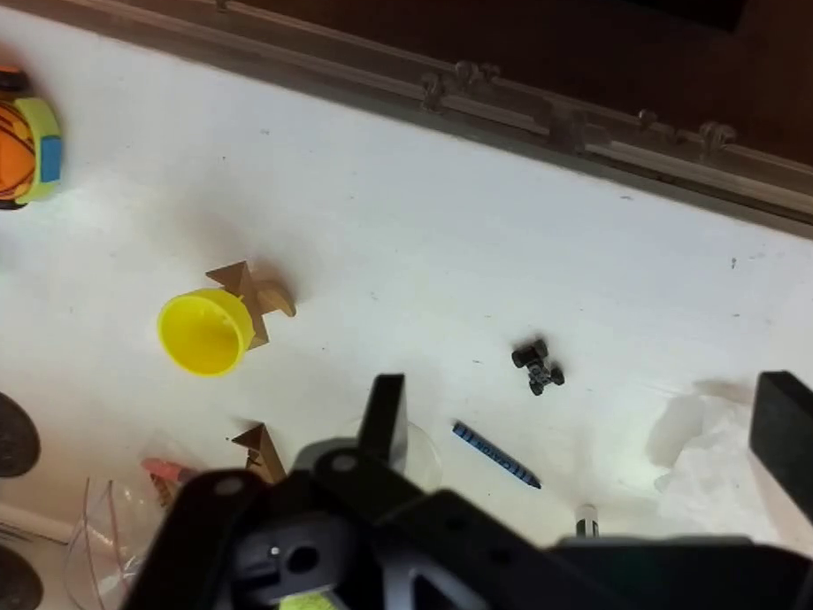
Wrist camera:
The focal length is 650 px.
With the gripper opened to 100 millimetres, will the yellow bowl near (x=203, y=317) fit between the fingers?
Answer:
Yep
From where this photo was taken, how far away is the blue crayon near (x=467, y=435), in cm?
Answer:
50.8 centimetres
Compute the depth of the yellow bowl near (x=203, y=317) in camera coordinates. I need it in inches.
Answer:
17.5 inches
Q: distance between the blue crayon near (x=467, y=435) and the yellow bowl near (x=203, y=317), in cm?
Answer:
21.3 centimetres
